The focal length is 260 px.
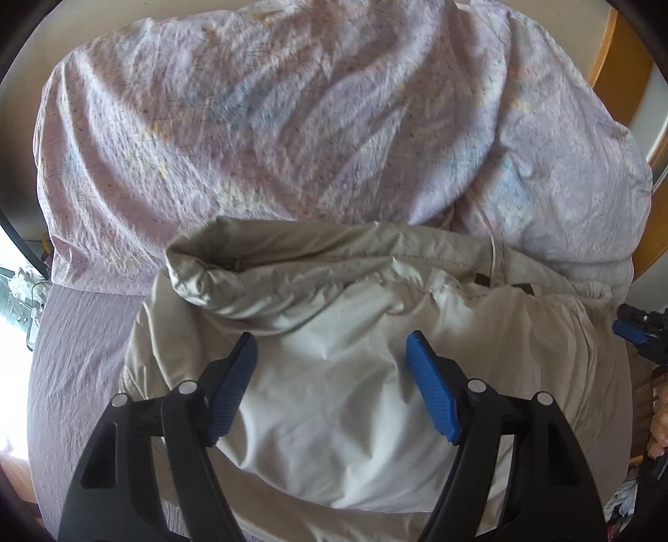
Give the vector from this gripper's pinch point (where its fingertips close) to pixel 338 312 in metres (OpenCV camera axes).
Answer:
(0.003, -0.012, 0.013)

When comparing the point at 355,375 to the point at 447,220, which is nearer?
the point at 355,375

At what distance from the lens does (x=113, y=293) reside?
0.755 feet

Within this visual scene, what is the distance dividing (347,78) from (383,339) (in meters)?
0.185

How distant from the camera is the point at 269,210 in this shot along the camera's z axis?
0.654 ft

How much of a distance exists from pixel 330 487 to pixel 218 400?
85 millimetres

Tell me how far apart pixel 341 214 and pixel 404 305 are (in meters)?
0.108

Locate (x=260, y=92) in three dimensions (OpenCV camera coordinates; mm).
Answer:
(-54, -133, 150)

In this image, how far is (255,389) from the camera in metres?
0.124

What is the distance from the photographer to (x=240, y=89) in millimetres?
145

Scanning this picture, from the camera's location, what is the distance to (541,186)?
0.217m

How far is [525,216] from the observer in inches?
8.88

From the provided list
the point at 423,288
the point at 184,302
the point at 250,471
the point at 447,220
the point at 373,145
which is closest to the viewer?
the point at 250,471

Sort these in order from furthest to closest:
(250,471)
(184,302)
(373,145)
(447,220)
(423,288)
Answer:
(447,220)
(373,145)
(423,288)
(184,302)
(250,471)

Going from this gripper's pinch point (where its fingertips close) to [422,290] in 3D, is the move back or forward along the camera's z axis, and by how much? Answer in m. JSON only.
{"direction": "forward", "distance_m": 0.021}

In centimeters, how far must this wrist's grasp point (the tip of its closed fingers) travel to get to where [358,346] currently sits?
1.4

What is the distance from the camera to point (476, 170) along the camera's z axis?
214mm

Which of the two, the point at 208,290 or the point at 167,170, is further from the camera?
the point at 167,170

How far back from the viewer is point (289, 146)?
0.176m

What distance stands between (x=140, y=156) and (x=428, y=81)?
0.253m

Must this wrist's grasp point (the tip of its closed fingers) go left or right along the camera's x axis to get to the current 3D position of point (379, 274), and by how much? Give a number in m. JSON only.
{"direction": "right", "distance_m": 0.030}

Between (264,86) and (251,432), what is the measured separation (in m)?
0.225

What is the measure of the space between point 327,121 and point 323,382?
17.9cm

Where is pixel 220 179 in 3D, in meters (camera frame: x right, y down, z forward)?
(-0.087, -0.072, 0.176)

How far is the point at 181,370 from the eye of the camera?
0.116 m

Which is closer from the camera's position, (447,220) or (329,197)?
(329,197)

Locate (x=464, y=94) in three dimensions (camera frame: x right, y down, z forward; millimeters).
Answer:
(123, -167, 174)
